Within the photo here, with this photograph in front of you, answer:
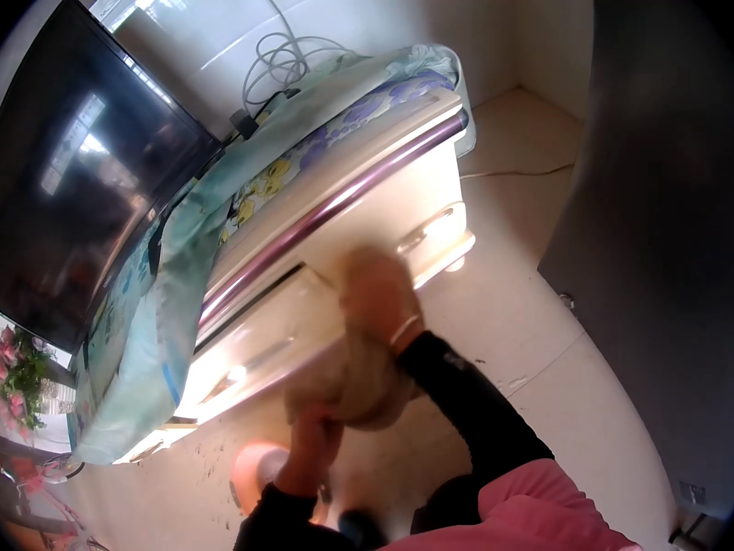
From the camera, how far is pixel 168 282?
31.2cm

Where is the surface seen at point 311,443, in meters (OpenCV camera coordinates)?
(-0.063, 0.190, 0.275)

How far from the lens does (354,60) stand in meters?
0.40

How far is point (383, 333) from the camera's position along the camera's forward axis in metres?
0.36

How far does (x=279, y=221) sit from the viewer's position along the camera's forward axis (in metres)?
0.31

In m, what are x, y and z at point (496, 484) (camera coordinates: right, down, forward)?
(0.121, 0.192, 0.187)

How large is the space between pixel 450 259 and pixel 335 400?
39.7 centimetres

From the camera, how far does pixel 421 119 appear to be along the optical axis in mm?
295

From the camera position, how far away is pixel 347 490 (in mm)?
545

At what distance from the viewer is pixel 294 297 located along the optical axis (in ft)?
1.60

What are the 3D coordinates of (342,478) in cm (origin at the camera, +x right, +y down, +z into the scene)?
(-6.0, 50.1, 56.5)

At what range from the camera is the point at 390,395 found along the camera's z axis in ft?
1.05

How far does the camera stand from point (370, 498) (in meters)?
0.52
